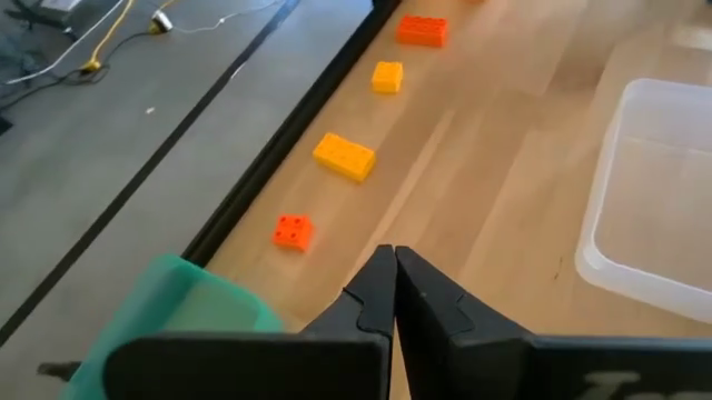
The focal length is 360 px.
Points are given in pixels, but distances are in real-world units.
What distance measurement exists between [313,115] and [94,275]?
54.83 inches

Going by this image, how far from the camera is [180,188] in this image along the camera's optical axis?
151.7 cm

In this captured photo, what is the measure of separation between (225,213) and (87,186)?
1.65 metres

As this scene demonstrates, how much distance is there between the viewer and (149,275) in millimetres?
323

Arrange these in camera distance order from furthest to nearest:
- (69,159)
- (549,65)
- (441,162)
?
(69,159) → (549,65) → (441,162)

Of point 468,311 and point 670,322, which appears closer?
point 468,311

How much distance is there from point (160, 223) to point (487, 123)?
1409 mm

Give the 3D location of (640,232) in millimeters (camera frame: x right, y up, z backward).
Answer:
(252, -26, -320)

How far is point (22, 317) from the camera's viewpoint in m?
1.35

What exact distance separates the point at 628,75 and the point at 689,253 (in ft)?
0.71

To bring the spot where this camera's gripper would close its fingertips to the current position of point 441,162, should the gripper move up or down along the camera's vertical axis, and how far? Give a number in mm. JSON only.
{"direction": "up", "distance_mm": 65}

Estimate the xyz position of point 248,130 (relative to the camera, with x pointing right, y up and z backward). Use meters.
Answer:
(-0.494, 0.330, -1.613)

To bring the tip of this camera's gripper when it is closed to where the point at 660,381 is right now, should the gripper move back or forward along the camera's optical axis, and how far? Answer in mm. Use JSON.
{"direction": "back", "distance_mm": 74}

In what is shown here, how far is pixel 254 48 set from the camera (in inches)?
75.19

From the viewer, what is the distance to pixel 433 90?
0.45m

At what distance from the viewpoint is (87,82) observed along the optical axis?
80.81 inches

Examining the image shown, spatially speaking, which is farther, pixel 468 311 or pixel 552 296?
pixel 552 296

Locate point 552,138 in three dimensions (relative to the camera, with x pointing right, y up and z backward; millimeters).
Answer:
(208, 71, -385)

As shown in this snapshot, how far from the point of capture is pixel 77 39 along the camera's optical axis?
2.32 m

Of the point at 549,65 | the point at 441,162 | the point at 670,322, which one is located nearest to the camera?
the point at 670,322

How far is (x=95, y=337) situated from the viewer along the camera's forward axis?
125.3cm

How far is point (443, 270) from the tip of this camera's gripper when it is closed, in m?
0.24

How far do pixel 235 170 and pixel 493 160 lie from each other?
1.31 metres

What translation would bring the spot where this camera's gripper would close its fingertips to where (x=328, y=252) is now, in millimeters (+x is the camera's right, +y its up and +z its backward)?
(-41, -31, -262)

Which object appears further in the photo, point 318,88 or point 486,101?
point 318,88

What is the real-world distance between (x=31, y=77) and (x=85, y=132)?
32.67 inches

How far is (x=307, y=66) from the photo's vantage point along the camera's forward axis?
1.76 meters
